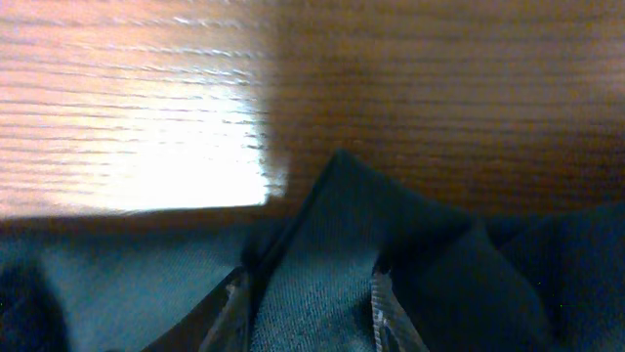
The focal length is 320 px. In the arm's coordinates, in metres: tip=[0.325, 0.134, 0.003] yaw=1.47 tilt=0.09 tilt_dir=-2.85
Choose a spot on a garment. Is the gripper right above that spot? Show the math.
Garment: at (509, 282)
Spot straight below the gripper: (308, 291)
Gap right in the image ~ 0.058 m
Gap up in the image ~ 0.006 m
Image right, in the arm's axes = (cos(yaw), sin(yaw)) = (cos(1.47), sin(1.47)) = (0.101, 0.995)
Image up, in the arm's axes = (-sin(yaw), cos(yaw)) = (-0.995, 0.101)
Move = gap right * image right + gap up * image up = 0.058 * (0.101, 0.995) + 0.006 * (-0.995, 0.101) = (0.000, 0.058) m
Target = tip + move = (0.325, 0.134) + (0.000, 0.058) = (0.325, 0.192) m
Distance to move = sqrt(0.000**2 + 0.058**2) = 0.058 m
Lined up (within 0.02 m)? 0.058 >= 0.02, so no
